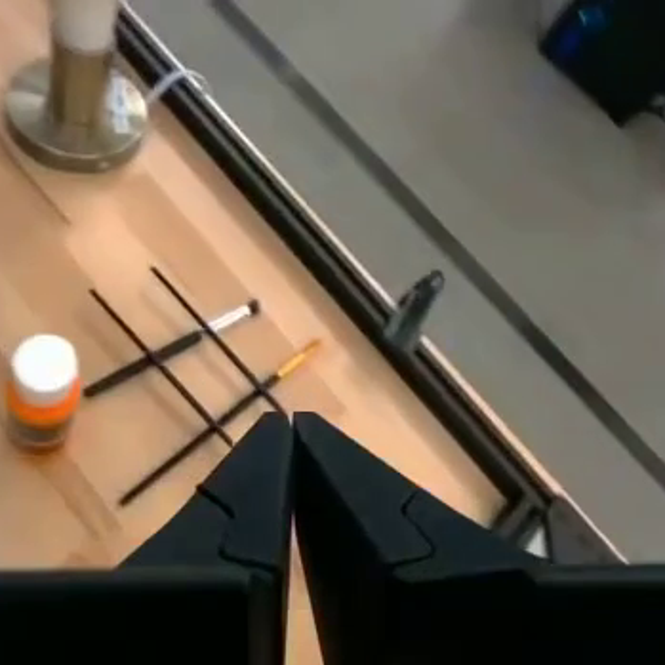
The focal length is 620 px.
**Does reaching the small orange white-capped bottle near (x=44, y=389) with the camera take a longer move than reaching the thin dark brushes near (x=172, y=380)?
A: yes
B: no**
B

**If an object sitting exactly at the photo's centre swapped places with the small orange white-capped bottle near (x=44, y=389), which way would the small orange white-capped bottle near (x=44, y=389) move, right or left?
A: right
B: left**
A

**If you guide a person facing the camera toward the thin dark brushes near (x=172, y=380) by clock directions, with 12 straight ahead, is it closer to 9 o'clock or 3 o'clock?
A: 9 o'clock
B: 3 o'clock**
B

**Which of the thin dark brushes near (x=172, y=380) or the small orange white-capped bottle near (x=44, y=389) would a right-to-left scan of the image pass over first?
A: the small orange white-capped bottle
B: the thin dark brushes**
B

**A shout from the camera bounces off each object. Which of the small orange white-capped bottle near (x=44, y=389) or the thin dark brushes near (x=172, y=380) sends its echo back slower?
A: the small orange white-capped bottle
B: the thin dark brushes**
B

